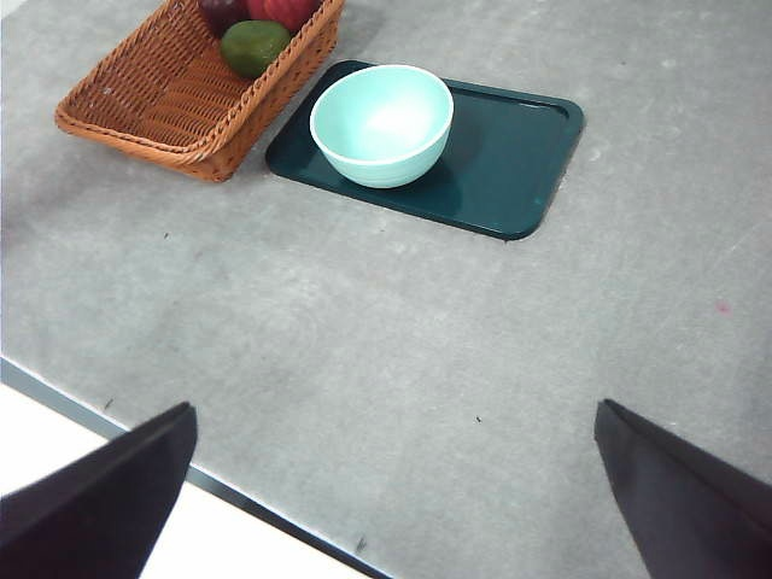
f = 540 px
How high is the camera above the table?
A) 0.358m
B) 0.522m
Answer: A
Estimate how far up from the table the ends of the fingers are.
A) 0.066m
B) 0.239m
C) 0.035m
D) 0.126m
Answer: B
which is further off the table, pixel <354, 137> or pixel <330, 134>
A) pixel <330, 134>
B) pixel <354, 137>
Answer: A
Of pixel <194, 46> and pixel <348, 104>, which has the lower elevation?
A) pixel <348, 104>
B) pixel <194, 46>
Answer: B
